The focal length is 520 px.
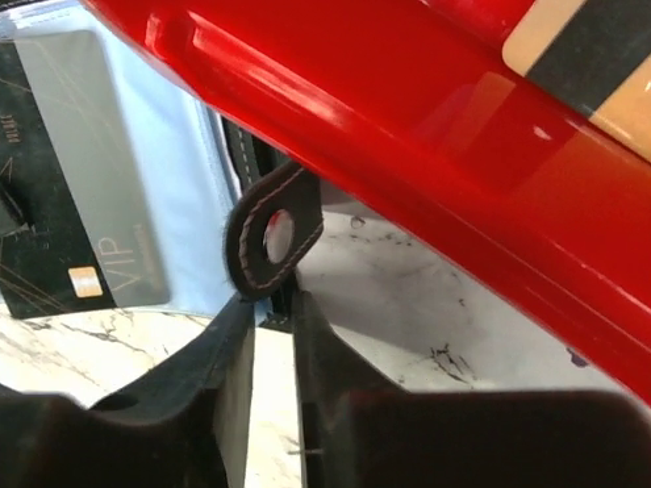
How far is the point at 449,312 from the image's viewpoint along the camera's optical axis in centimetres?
13.3

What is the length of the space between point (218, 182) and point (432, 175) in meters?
0.079

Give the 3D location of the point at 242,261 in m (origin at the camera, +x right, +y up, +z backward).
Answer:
(-0.016, -0.003, -0.098)

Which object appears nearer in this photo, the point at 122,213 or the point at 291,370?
the point at 122,213

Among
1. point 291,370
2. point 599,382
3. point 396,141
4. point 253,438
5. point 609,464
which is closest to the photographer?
point 609,464

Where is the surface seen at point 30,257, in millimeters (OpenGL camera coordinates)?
(-98, -4, -166)

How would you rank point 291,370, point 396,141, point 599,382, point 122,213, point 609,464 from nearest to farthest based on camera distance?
point 609,464, point 396,141, point 599,382, point 122,213, point 291,370

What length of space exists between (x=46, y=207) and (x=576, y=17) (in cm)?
14.7

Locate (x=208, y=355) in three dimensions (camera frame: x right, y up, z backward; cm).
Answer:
(-2.2, -2.1, -9.6)

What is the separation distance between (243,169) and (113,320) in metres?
0.107

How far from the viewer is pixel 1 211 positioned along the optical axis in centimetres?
14.3

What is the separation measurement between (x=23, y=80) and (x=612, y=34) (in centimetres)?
13.9

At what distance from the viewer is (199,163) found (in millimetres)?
133

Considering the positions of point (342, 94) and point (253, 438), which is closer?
point (342, 94)

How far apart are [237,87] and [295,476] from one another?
0.571 feet

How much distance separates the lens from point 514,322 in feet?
0.414

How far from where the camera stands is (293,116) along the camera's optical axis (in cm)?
7.2

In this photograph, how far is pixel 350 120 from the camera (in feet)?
0.220

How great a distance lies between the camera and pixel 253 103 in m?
0.076

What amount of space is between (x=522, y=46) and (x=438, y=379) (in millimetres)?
93

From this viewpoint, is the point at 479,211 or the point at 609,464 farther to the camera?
the point at 479,211

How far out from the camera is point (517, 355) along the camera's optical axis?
0.131 meters

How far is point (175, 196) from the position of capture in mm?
141
